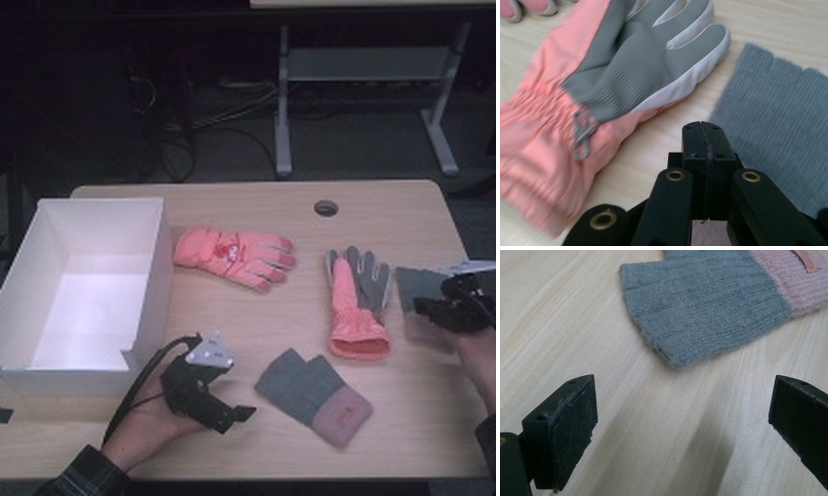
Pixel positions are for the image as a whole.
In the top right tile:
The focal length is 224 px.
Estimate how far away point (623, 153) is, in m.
0.158
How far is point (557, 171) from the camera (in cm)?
11.0
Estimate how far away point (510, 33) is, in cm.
22.5
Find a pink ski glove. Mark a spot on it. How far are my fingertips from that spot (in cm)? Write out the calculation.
Where the fingertips would meet: pixel (695, 136), depth ≈ 11.2 cm
Pink ski glove: pixel (588, 96), depth ≈ 13.0 cm
Ahead = object depth - fingertip depth = 13.0 - 11.2 = 1.8 cm
Right of the fingertips ≈ -6.1 cm
Down from the fingertips ≈ -2.2 cm
Straight-line distance = √(ahead² + right² + down²) = √(1.8² + (-6.1)² + (-2.2)²) = 6.7 cm
